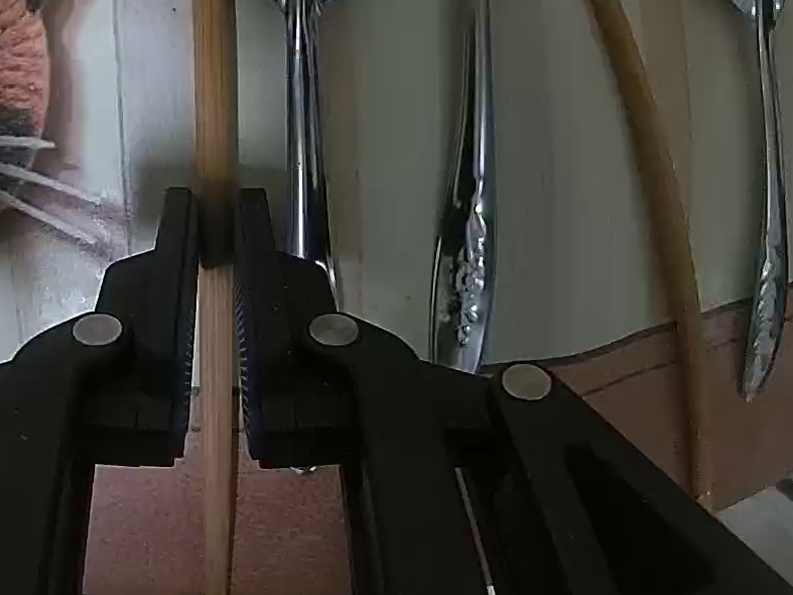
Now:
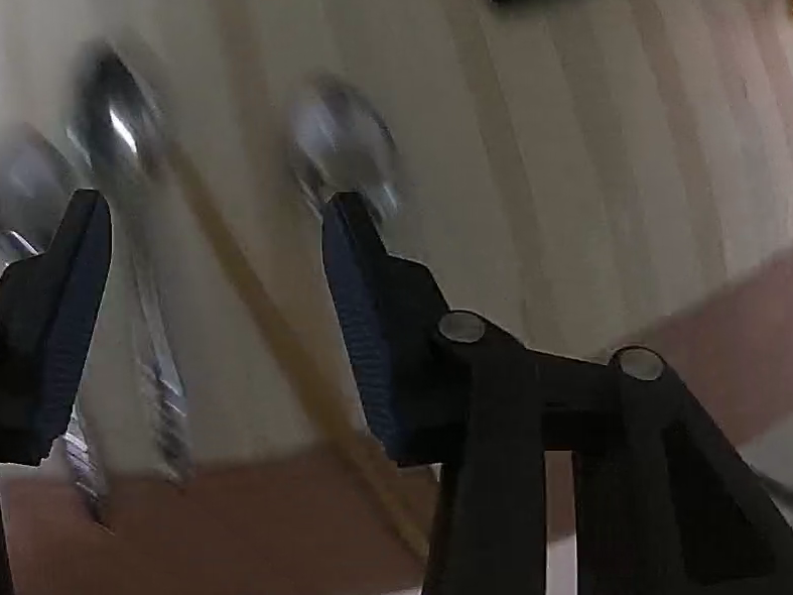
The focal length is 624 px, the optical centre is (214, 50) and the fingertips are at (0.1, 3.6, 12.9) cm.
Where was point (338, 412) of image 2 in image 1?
[688, 279]
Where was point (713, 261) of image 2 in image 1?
out of view
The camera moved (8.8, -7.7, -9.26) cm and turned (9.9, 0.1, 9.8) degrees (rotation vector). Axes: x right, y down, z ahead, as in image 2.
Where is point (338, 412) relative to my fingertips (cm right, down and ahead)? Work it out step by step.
Same point in image 1: (688, 279)
Lens distortion: too large to triangulate
Estimated depth ≈ 20.5 cm
Right of the camera ≈ 4.7 cm
Down from the camera ≈ 13.8 cm
From the fingertips = (right, down, depth) - fingertips = (4.7, 13.8, 20.5) - (0.1, 3.6, 12.9) = (4.6, 10.2, 7.6) cm
Between the fingers? no
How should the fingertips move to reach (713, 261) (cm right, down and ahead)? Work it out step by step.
Same point in image 1: out of view, so can't triangulate
Estimated depth ≈ 19.0 cm
Right of the camera ≈ 21.3 cm
Down from the camera ≈ 9.0 cm
From the fingertips = (right, down, depth) - fingertips = (21.3, 9.0, 19.0) - (0.1, 3.6, 12.9) = (21.2, 5.4, 6.1) cm
Between the fingers? no
